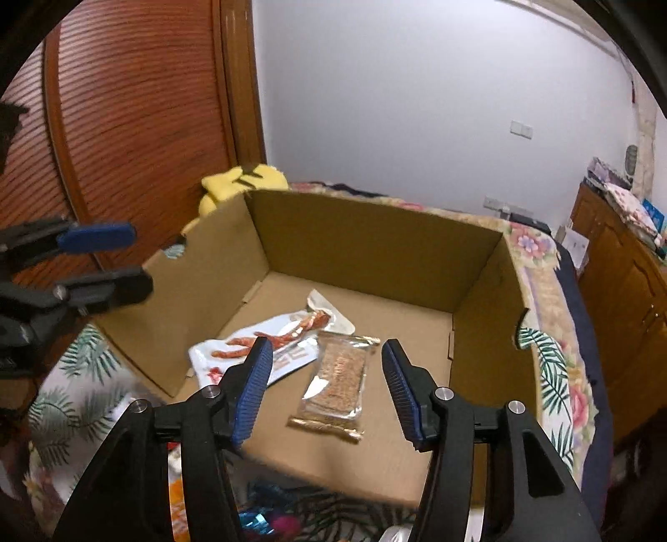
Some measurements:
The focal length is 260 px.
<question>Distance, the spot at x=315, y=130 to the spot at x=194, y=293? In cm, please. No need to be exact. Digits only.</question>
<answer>187</answer>
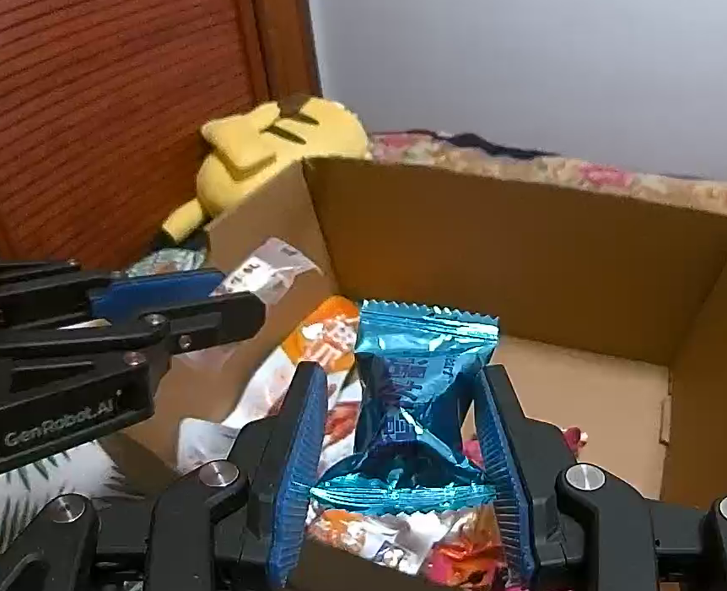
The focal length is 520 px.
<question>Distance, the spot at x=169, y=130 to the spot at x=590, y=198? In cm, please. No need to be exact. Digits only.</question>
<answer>88</answer>
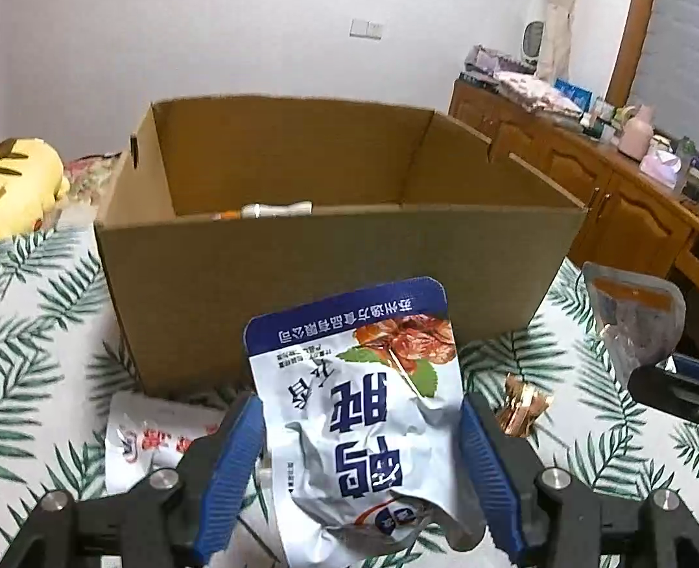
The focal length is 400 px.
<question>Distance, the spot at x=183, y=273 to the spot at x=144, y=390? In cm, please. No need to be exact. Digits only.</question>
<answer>10</answer>
